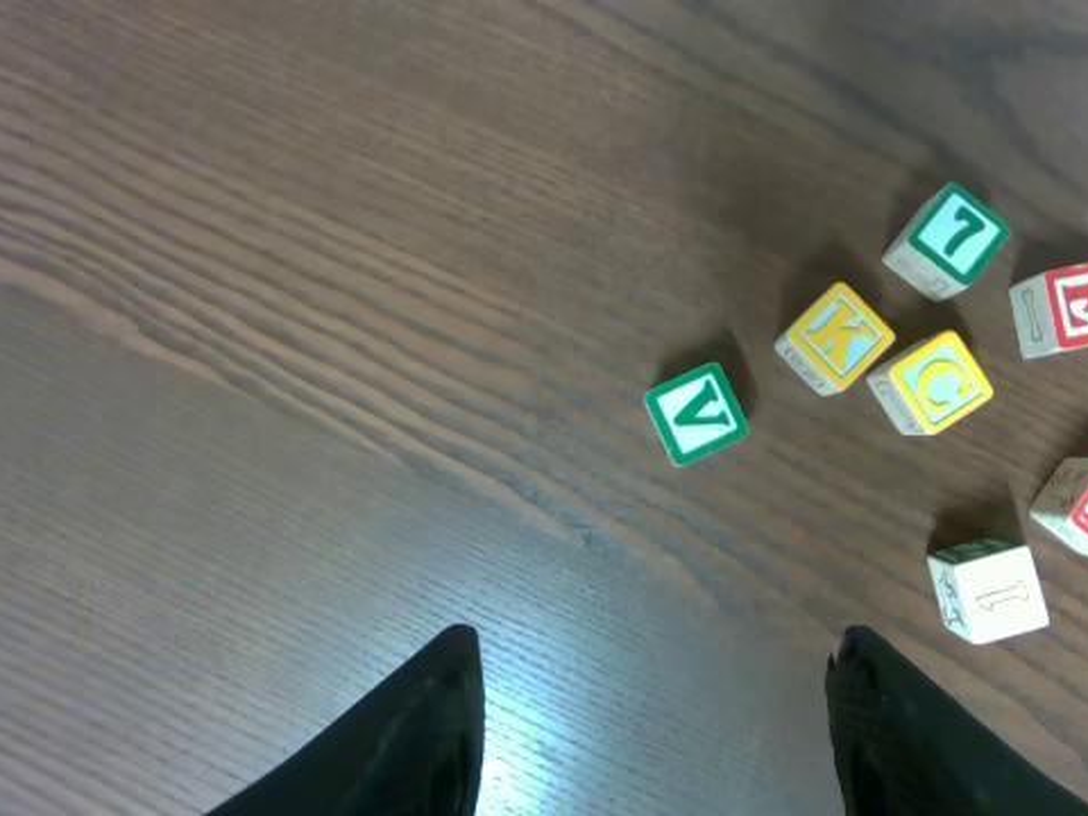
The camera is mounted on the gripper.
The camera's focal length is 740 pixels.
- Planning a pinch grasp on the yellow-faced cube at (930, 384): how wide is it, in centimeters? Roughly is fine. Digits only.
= 4
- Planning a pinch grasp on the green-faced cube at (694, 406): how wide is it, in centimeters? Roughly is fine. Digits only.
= 3
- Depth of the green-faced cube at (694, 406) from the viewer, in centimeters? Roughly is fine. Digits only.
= 27
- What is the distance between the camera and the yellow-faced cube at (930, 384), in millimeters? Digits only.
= 271
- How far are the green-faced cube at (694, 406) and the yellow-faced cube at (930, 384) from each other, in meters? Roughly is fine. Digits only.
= 0.09
